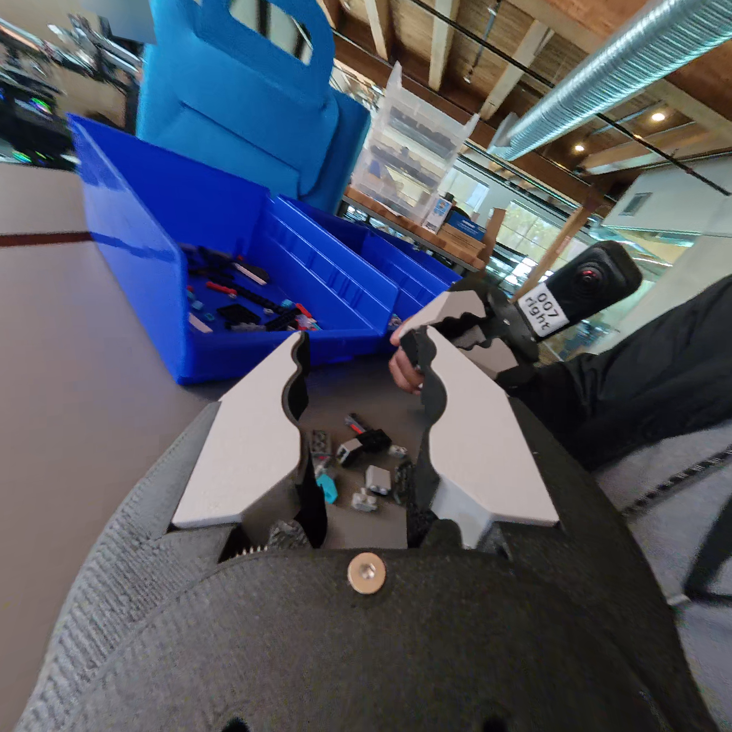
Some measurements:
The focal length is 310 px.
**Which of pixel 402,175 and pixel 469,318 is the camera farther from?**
pixel 402,175

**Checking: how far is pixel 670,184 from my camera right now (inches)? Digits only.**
168.2

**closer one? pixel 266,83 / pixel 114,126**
pixel 266,83

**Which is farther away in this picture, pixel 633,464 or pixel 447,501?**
pixel 633,464

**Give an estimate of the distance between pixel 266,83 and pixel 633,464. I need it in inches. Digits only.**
26.0

